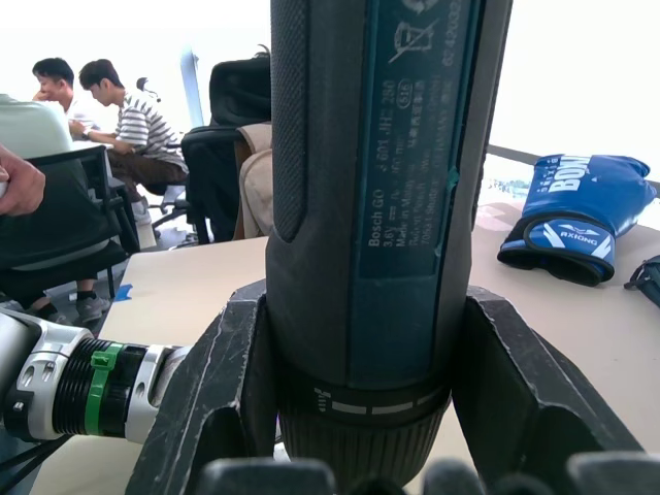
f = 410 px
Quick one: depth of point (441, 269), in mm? 63mm.
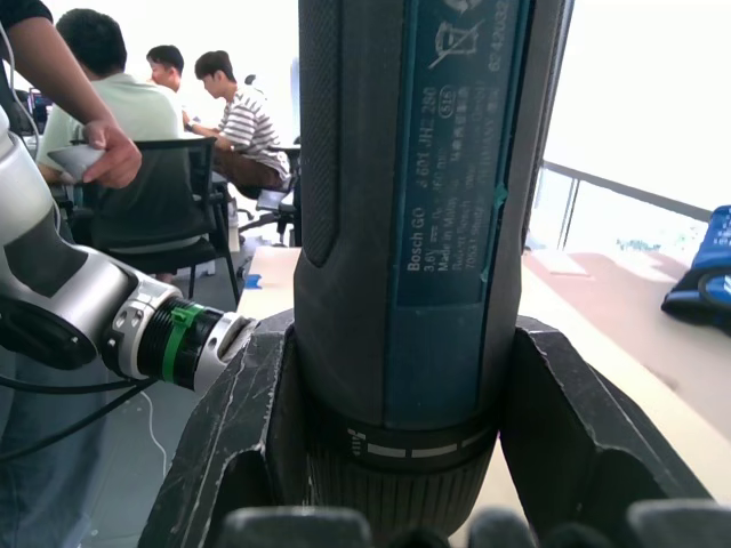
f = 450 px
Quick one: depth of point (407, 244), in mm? 60mm.
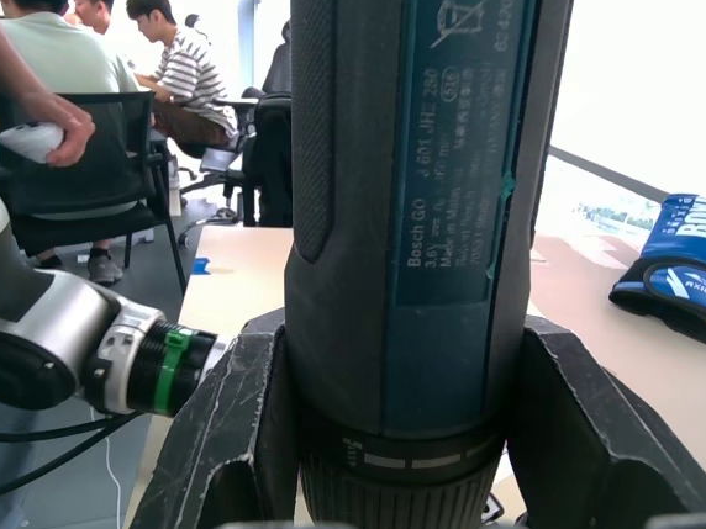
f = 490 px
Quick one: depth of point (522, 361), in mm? 75mm.
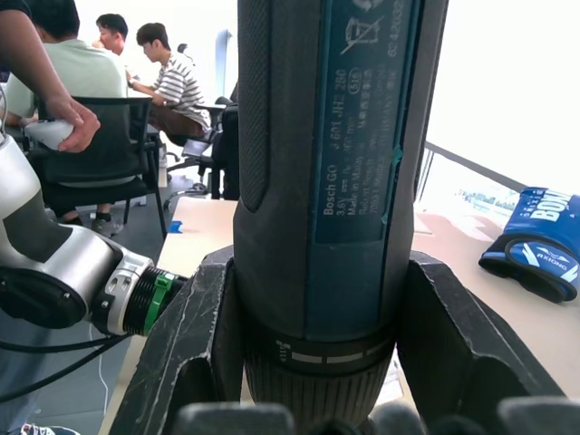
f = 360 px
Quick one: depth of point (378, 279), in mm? 68mm.
